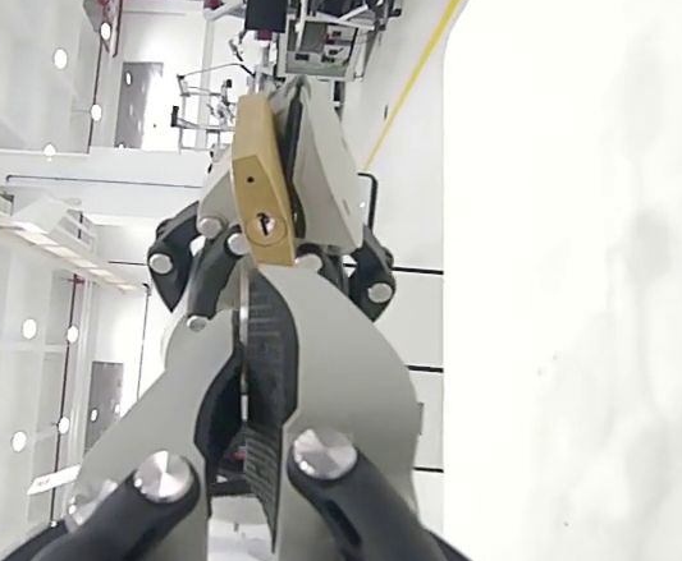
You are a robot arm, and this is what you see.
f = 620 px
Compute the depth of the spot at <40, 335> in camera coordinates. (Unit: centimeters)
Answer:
~669.8 centimeters.
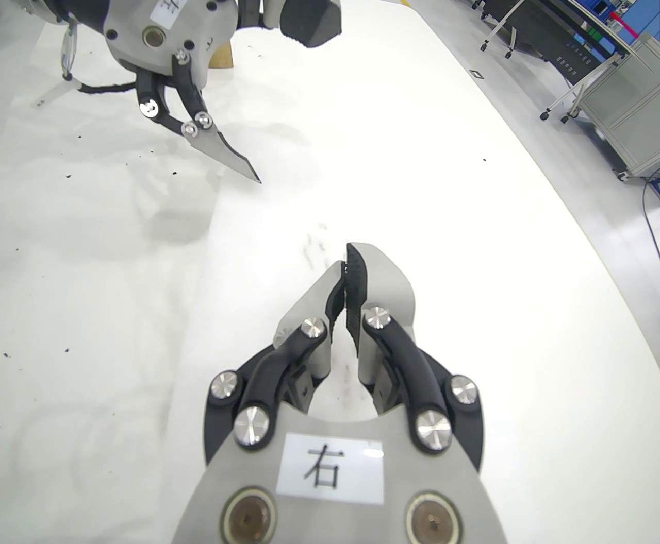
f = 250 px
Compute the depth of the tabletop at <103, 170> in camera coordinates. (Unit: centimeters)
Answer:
~19.0 centimeters.
